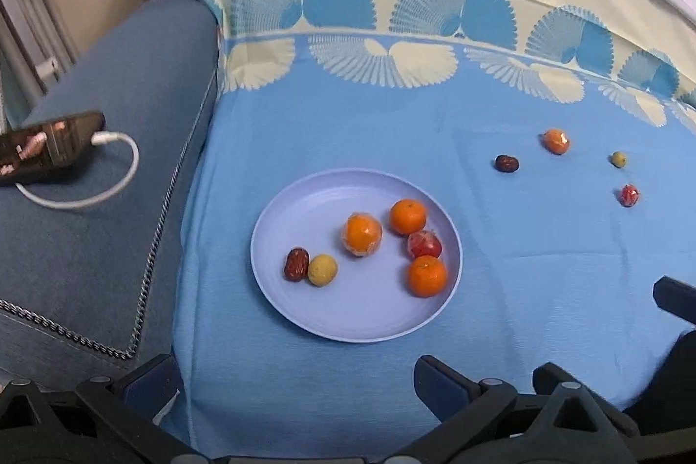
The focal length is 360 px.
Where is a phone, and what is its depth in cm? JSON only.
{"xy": [31, 149], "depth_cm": 23.9}
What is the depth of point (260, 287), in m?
0.340
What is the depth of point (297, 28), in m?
0.557
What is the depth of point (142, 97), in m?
0.336
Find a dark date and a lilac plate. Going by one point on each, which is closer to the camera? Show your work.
Dark date: at (295, 264), depth: about 33.3 cm
Lilac plate: at (304, 198), depth: about 38.4 cm
Compare the depths: 33.3 < 38.4
Closer to the camera: dark date
